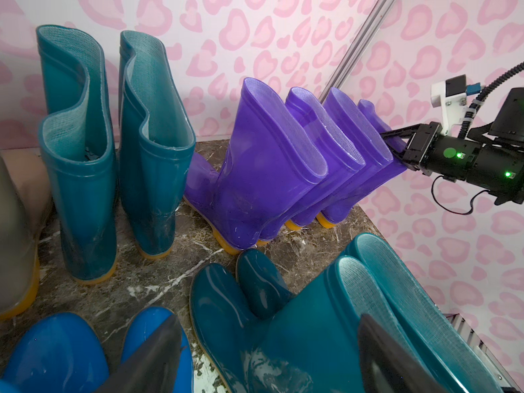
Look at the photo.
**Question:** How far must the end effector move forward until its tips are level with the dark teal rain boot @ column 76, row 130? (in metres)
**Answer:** About 0.110 m

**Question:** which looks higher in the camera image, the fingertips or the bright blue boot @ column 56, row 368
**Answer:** The fingertips

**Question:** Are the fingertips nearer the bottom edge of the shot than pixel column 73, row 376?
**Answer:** No

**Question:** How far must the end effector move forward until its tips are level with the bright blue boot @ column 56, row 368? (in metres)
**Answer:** About 0.077 m

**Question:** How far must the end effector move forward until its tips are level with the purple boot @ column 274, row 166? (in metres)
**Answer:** About 0.209 m

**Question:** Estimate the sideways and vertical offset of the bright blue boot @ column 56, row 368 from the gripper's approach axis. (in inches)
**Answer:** 9.1 in left, then 7.0 in down

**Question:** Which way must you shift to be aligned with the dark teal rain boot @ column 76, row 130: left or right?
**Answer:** Left

